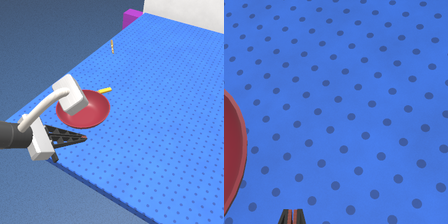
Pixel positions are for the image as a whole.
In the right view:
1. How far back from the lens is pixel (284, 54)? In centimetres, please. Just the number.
29.0
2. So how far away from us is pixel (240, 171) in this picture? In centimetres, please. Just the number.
20.0
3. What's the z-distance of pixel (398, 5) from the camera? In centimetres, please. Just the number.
29.8
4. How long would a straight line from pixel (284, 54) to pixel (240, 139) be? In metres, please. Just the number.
0.100
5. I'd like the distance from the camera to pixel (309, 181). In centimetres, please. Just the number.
23.2
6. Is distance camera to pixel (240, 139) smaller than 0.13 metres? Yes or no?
No
